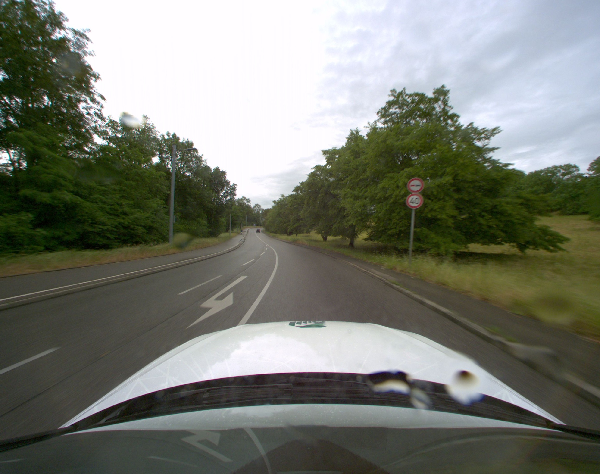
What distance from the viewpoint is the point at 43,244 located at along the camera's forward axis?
38.2ft

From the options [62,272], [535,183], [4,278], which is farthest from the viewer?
[535,183]

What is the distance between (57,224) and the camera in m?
12.5

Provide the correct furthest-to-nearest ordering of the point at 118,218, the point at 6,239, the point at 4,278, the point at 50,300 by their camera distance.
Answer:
the point at 118,218
the point at 6,239
the point at 4,278
the point at 50,300

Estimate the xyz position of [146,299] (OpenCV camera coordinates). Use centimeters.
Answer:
(-404, 161, 575)

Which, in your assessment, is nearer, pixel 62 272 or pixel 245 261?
pixel 62 272

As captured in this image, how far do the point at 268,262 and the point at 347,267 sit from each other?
15.9 ft

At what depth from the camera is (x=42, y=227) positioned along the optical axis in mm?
12112

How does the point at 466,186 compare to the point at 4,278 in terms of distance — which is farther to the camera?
the point at 466,186

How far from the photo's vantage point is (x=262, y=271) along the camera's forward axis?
389 inches

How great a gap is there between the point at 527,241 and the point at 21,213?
26.6 metres

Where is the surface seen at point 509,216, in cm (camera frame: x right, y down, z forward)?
(1045, -98, 1144)

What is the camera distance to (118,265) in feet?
34.8

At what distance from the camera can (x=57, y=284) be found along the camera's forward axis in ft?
22.9

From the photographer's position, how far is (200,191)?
34.8m

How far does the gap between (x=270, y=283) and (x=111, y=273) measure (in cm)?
670

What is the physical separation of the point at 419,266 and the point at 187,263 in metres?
11.8

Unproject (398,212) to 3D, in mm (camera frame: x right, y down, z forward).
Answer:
(5151, -1245, 12333)

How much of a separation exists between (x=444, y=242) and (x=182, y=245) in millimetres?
19642

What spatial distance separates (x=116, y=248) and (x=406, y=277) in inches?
697

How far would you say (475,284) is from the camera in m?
5.31

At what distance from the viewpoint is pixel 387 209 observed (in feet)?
40.4
